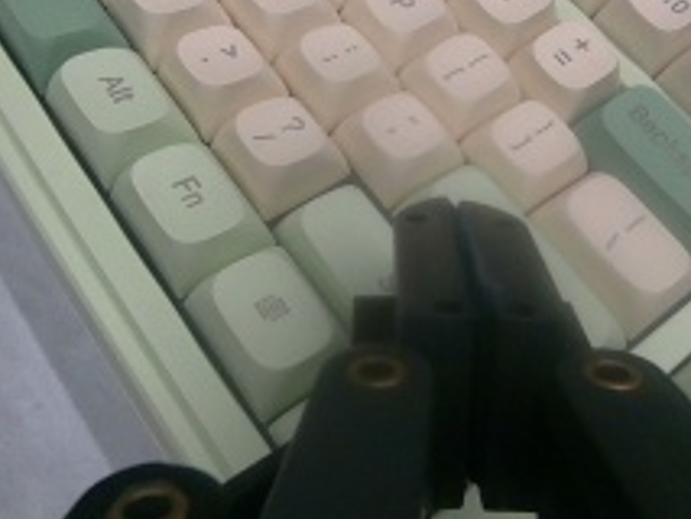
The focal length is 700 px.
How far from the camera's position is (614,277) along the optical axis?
112 mm

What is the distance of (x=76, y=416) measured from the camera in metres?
0.120

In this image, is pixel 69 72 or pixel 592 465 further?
pixel 69 72

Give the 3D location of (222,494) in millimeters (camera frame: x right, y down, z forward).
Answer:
(-10, 20, 60)

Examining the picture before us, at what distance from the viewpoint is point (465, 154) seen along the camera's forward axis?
0.409 ft

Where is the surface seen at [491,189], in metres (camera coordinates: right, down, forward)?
(0.025, -0.012, 0.117)

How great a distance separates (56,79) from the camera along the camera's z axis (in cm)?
11.8

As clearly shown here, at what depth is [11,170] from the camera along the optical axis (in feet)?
0.389

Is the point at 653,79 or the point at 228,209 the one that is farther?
the point at 653,79

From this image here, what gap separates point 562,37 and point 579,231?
0.136ft

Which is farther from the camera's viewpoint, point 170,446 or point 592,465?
point 170,446

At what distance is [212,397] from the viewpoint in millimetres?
103

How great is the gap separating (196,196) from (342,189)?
0.075 feet

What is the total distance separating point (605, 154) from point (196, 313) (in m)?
0.076

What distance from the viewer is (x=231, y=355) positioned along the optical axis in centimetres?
10.3

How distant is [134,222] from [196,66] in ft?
0.096

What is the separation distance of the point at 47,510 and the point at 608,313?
94mm

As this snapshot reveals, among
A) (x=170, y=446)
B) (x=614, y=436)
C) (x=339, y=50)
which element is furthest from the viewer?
(x=339, y=50)

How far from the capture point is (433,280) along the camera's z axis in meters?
0.081

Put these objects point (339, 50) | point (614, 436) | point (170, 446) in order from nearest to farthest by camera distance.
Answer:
point (614, 436) < point (170, 446) < point (339, 50)

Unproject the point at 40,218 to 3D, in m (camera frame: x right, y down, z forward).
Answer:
(-0.049, -0.007, 0.115)

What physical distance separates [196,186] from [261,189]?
0.034 feet

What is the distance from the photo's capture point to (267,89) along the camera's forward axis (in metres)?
0.122
